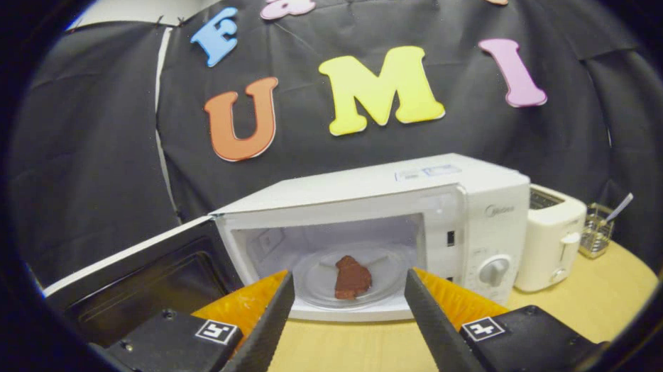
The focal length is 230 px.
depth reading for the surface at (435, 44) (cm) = 57.2
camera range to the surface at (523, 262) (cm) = 25.6
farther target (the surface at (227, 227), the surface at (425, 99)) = surface at (425, 99)
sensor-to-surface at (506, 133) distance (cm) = 54.9
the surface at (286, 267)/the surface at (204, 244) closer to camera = surface at (204, 244)
